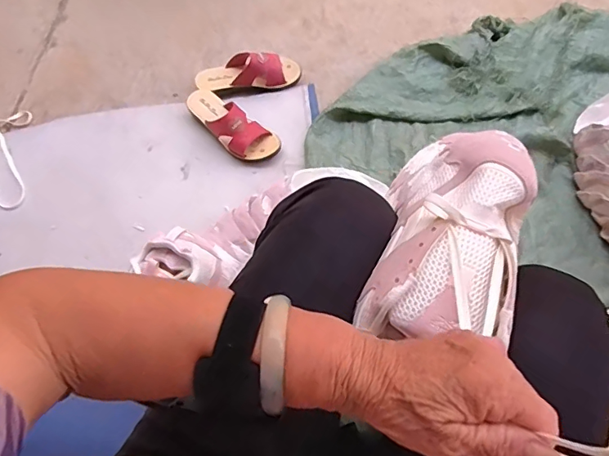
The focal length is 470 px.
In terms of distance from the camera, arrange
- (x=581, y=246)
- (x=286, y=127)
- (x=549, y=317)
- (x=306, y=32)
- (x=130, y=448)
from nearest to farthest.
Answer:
(x=549, y=317), (x=130, y=448), (x=581, y=246), (x=286, y=127), (x=306, y=32)

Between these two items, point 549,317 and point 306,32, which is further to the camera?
point 306,32

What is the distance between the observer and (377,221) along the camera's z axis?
403 mm

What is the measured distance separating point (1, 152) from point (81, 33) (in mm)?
354

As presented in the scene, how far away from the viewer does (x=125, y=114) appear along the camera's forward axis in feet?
3.40

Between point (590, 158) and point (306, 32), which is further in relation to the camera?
point (306, 32)

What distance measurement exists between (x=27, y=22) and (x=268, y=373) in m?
1.28

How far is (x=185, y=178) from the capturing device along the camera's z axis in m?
0.96

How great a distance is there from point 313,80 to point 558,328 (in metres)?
0.81

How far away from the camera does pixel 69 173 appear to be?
39.76 inches

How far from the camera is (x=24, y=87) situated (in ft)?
3.49

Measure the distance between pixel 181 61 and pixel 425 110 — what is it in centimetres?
56.9

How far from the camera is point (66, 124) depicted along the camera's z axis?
3.446ft

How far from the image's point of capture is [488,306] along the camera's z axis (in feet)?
1.13

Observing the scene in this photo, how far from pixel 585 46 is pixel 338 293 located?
38.12 inches

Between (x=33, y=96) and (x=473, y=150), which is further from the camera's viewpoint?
(x=33, y=96)

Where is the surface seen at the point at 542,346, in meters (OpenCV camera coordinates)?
(0.176, 0.086, 0.358)

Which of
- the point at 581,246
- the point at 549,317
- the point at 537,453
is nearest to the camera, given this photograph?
the point at 537,453

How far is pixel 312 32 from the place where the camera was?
110.9 centimetres

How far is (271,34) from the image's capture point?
1.11 meters

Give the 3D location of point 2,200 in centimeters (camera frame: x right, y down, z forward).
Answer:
(-63.7, -6.0, 99.9)

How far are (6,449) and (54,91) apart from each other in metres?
1.06

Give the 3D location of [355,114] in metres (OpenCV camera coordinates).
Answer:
(0.107, -0.242, 0.986)
